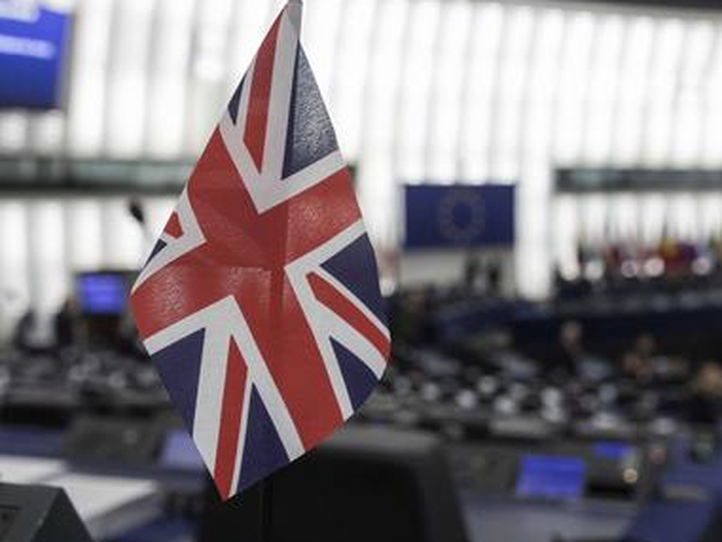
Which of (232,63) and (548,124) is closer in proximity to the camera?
(232,63)

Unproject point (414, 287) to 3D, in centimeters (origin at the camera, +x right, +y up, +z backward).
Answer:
(90, -27, -1876)

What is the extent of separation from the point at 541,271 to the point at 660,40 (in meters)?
5.88

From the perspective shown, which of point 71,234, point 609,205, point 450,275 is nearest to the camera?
point 71,234

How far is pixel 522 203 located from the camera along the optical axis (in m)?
24.2

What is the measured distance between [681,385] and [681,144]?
15.5 m

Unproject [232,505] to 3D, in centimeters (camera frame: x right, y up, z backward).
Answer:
(-27, -49, -233)

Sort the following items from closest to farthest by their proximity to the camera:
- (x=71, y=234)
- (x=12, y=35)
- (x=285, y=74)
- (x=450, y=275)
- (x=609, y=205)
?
(x=285, y=74) → (x=12, y=35) → (x=71, y=234) → (x=450, y=275) → (x=609, y=205)

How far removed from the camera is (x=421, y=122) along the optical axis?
74.7 feet

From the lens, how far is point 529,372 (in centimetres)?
1164

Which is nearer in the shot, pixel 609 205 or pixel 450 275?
pixel 450 275

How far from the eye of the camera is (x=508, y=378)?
10.4 meters

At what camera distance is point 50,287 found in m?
17.2

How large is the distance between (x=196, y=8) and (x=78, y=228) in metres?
4.18

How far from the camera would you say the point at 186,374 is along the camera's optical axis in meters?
1.50

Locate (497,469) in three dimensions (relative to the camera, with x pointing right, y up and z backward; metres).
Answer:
(0.45, -0.65, -3.62)

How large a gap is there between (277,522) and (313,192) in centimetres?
91

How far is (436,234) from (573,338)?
7.10 metres

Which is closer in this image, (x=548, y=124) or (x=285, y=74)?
(x=285, y=74)

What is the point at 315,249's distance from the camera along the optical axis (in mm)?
1486

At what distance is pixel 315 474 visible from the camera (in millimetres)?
2084

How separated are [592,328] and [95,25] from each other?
29.5 feet

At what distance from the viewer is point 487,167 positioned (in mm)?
23907
